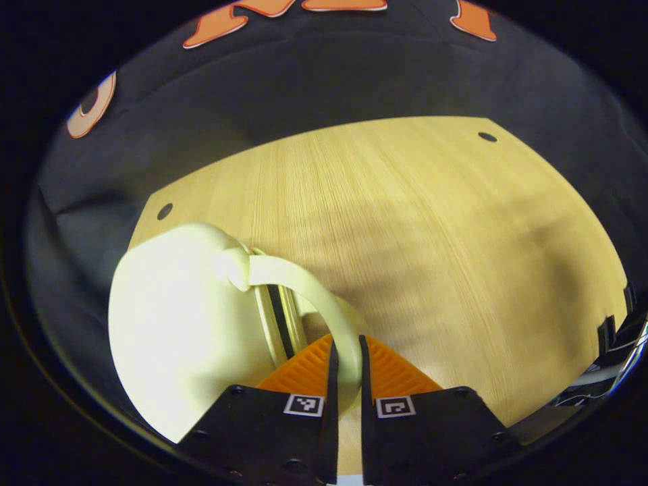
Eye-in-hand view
the spot at (x=412, y=304) to the spot at (x=408, y=268) dist (centimetres)	5
the spot at (x=319, y=169) distance from lens (centimetres)	37
the spot at (x=285, y=156) distance from lens (centimetres)	43
